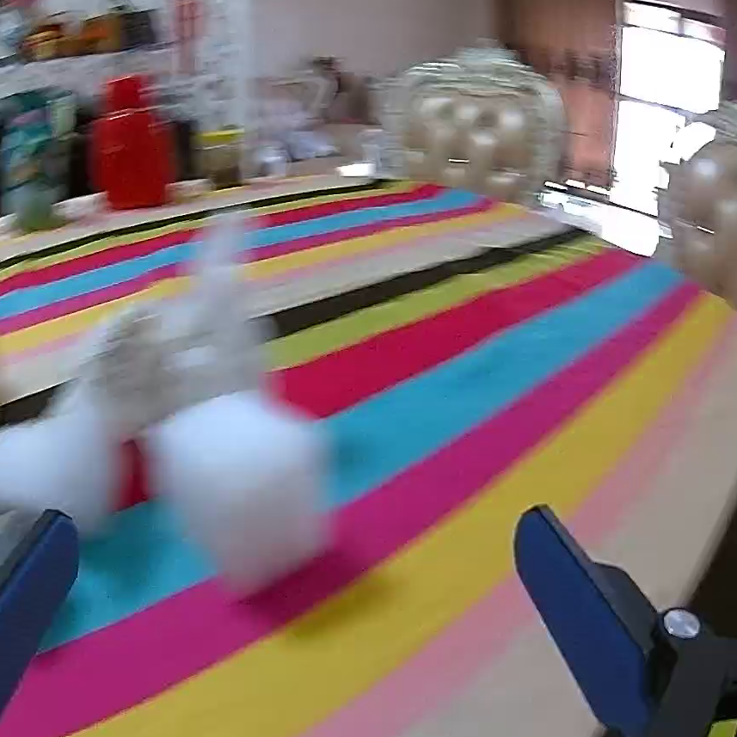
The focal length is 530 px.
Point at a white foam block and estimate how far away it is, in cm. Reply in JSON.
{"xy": [239, 466], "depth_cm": 19.6}
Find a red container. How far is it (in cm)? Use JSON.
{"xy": [129, 144], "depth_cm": 79.9}
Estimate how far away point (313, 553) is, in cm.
23.3
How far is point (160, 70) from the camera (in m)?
2.447
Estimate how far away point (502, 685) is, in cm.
17.1
